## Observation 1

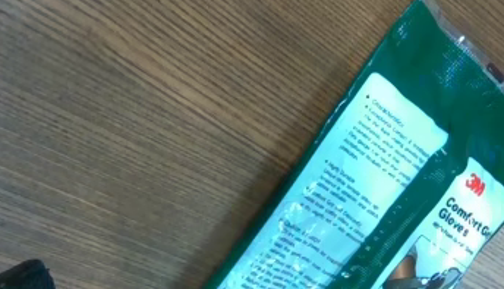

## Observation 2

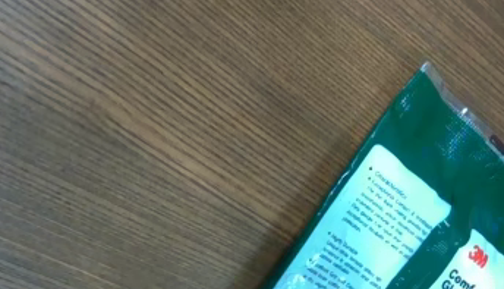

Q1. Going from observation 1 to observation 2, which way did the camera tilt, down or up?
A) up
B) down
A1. A)

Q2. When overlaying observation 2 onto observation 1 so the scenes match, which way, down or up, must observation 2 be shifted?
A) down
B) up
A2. B)

